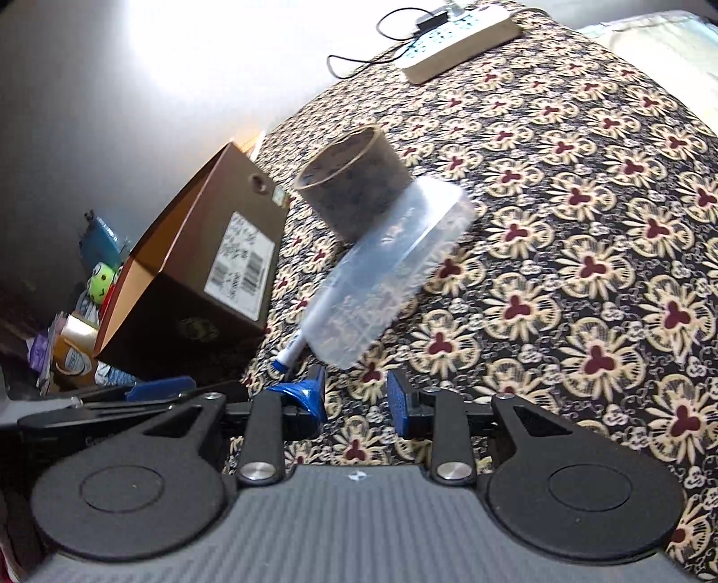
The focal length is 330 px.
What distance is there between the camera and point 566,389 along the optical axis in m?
0.132

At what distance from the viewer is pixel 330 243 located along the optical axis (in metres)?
0.308

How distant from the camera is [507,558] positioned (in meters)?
0.033

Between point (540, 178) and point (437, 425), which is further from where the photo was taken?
point (540, 178)

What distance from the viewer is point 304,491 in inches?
2.01

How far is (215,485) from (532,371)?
0.149 m

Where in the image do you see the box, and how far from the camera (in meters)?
[202, 251], 0.271 meters

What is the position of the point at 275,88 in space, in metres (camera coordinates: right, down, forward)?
(-0.175, -0.432, 0.598)

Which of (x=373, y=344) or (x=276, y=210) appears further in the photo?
(x=276, y=210)

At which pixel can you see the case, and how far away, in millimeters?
(386, 278), 209 millimeters

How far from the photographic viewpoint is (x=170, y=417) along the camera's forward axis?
0.072 m

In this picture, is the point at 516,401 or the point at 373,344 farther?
the point at 373,344

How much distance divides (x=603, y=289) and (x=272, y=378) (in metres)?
0.248

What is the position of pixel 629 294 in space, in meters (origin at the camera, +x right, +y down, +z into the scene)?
(0.136, 0.001, 0.127)

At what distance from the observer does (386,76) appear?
1.458ft

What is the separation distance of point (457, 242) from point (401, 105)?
0.234m

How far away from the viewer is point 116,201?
2.655 ft

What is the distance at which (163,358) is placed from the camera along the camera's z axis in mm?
333

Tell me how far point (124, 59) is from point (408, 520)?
0.900 m
